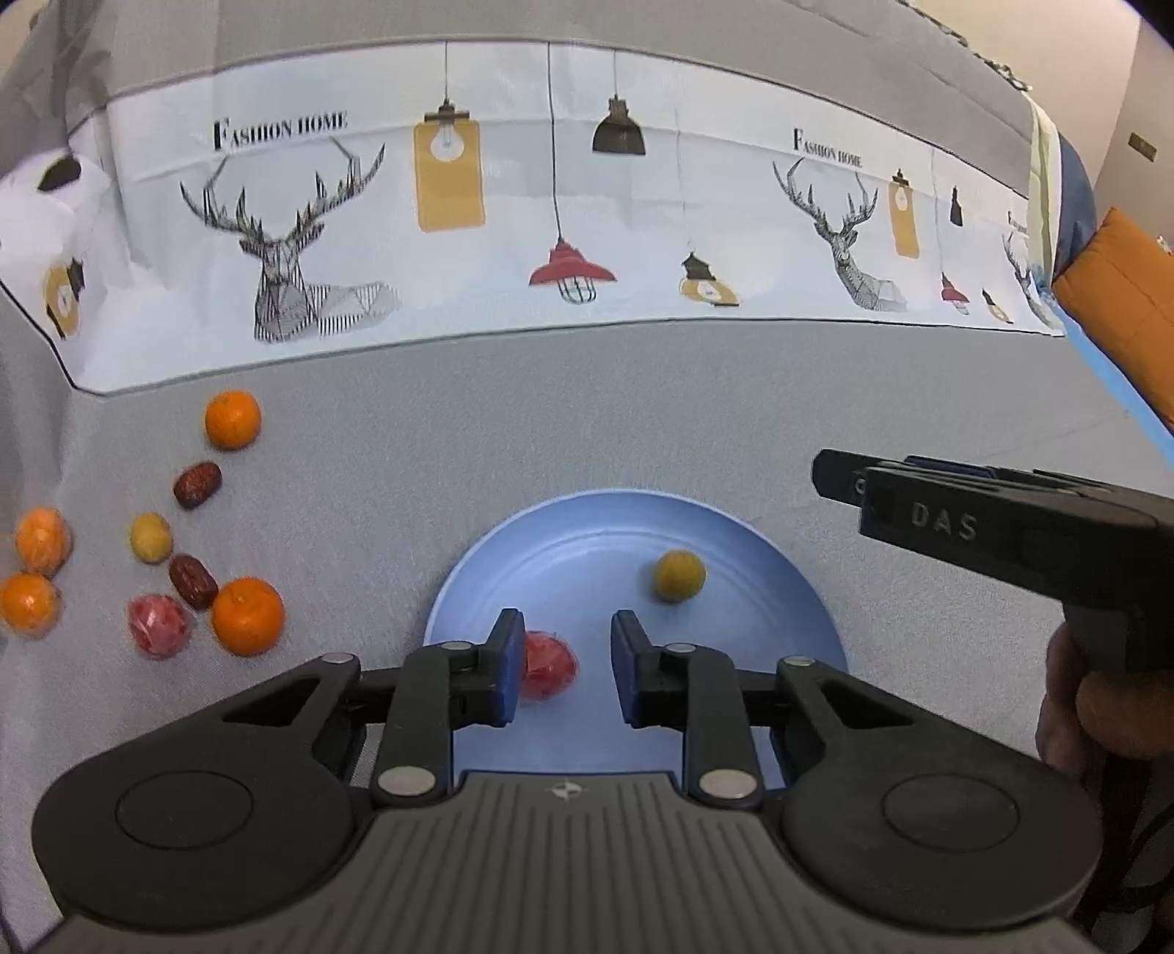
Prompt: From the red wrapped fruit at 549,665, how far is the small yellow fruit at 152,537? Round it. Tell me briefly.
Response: Somewhere around 9 inches.

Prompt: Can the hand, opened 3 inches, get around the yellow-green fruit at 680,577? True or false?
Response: True.

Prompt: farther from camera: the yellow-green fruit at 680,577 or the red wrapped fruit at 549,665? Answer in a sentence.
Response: I think the yellow-green fruit.

